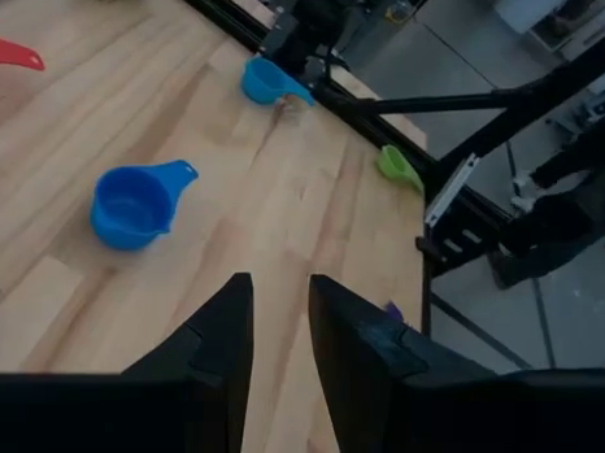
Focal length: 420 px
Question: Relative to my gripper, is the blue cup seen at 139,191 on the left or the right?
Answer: Easy: left.

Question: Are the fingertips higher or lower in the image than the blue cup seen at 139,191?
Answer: In the image, the fingertips appear lower than the blue cup seen at 139,191.

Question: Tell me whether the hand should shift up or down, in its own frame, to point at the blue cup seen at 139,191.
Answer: It's down in the gripper's frame.

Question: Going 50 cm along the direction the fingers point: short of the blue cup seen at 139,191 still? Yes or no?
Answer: no

